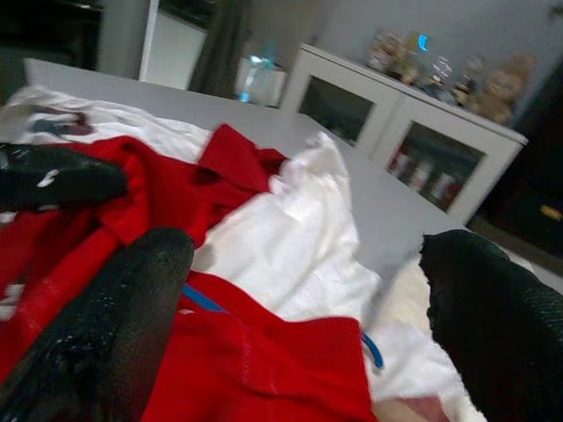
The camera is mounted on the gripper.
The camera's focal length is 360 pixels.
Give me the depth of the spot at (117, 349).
60mm
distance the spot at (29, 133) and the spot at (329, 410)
481mm
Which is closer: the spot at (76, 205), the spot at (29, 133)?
The spot at (76, 205)
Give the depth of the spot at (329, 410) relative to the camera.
203mm
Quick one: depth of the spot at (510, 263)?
77mm
